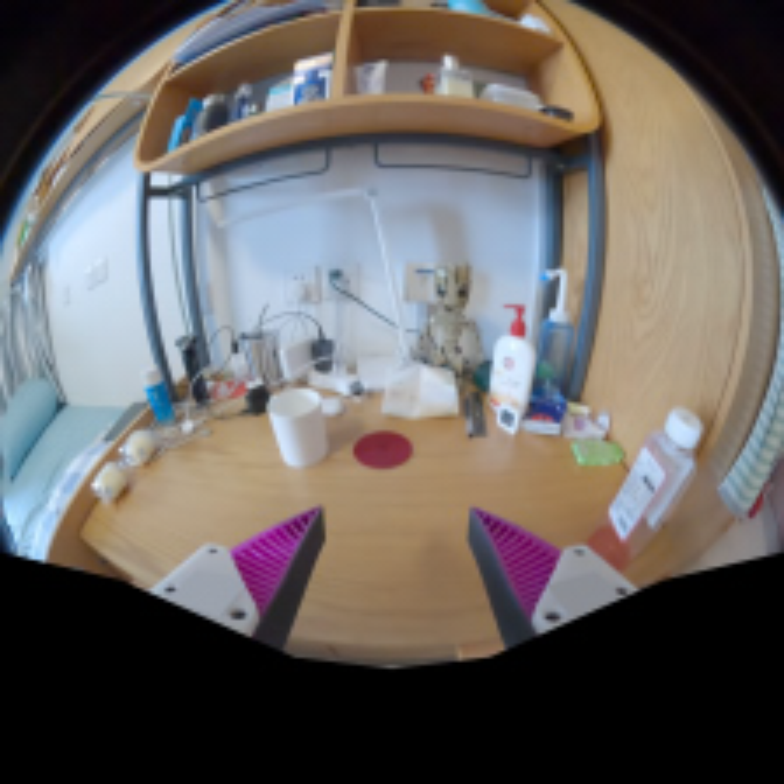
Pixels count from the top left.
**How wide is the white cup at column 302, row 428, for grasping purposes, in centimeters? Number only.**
6.6

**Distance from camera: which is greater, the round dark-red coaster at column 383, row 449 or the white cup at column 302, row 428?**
round dark-red coaster

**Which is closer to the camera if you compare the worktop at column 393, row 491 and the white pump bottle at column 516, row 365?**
worktop

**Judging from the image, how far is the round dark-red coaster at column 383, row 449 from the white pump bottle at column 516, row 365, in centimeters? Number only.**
24.6

